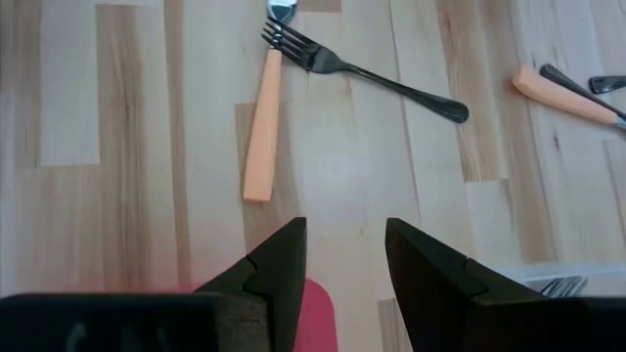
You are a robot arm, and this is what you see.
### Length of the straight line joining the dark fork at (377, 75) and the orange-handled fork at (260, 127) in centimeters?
10.2 centimetres

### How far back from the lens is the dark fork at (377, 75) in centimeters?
24.9 centimetres

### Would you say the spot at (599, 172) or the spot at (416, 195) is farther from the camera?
The spot at (599, 172)

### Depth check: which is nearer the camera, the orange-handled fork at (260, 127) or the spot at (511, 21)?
The orange-handled fork at (260, 127)

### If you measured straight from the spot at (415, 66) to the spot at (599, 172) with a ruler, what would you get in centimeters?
20.1 centimetres

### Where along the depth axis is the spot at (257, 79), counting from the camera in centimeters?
23.1 centimetres

